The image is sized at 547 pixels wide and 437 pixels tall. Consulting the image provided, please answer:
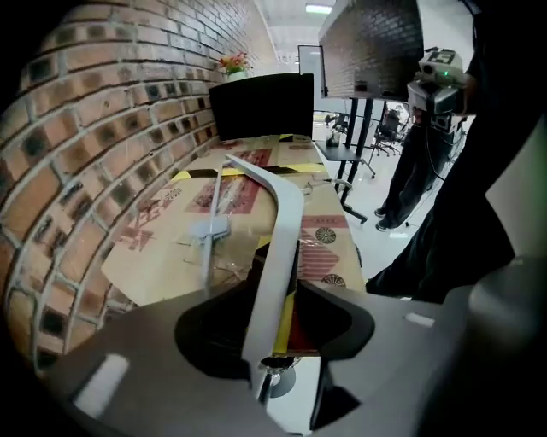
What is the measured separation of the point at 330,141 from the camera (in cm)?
89.7

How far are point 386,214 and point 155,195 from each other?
5.311ft

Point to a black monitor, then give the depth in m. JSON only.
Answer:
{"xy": [261, 102], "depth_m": 0.400}

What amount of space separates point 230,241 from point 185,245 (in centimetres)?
6.6

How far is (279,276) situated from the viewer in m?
0.10

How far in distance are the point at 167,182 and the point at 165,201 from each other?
4.08 inches

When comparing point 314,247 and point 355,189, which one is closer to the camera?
point 314,247

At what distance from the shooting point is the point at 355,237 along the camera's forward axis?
1.04m

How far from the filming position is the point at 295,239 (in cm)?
12.3

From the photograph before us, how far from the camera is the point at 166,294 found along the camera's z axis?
0.388ft

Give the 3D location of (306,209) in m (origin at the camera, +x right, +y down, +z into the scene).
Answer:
(0.044, -0.011, 0.162)

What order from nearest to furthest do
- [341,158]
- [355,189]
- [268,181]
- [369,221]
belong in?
[268,181], [341,158], [369,221], [355,189]

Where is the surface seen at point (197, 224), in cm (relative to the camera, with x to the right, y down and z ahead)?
(-10.9, 1.0, 17.3)

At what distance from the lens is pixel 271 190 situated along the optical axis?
0.20 meters

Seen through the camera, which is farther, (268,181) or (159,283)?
(268,181)

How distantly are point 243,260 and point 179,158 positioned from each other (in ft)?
1.26

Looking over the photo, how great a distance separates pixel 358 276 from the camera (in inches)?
4.39

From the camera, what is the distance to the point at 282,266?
0.356 ft
